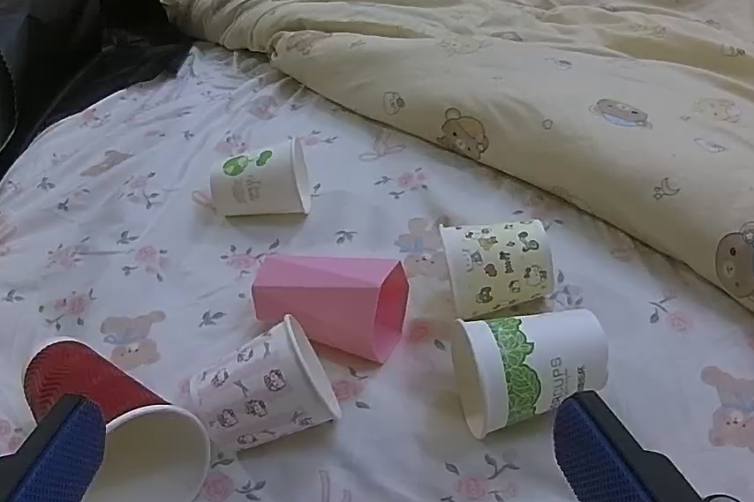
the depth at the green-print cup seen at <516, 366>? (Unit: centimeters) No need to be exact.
around 27 centimeters

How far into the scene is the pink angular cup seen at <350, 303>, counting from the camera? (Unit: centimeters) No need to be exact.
around 33 centimeters

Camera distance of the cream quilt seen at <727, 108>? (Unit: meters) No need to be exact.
around 0.43 meters

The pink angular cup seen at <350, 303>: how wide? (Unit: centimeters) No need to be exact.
around 6 centimeters

